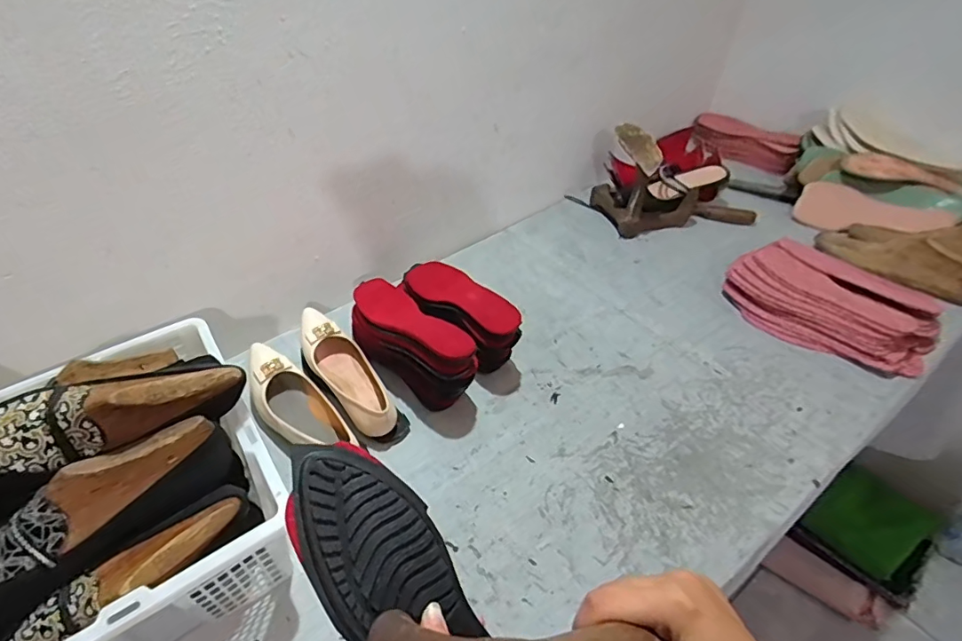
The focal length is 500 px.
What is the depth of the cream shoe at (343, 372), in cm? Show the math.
Edge pixels: (302, 312), (394, 430)
Physical size across the view ≈ 22.6 cm
Apparent size = sqrt((394 - 302)^2 + (430 - 312)^2) = 150 px
Depth = focal length * physical size / apparent size = 500 * 22.6 / 150 = 75.3 cm
